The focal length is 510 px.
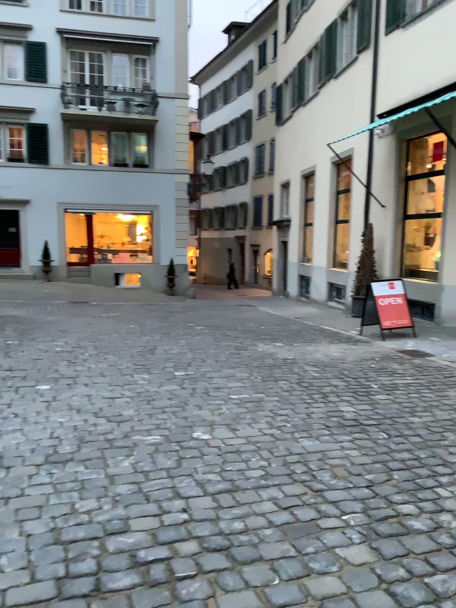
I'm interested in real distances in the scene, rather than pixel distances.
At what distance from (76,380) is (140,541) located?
108 inches

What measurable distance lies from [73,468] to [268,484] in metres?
1.11

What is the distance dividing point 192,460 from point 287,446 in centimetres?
68

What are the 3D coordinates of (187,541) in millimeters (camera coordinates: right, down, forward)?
(-172, 1063, 2199)

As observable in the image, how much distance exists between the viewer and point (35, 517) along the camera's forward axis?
7.65 ft

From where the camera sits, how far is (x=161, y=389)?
4570 millimetres

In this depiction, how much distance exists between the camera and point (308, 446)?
3.37m

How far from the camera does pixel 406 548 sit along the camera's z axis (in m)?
2.24

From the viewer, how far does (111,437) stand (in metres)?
3.38

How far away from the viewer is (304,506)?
256 centimetres

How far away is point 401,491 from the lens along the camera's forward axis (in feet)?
9.07

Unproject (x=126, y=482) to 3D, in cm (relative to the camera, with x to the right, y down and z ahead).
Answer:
(-55, 100, 274)

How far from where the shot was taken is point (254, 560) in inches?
82.6

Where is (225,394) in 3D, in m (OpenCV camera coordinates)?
(-0.01, 0.87, 4.53)

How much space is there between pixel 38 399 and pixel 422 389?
3.50 metres

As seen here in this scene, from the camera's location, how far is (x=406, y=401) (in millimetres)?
4480
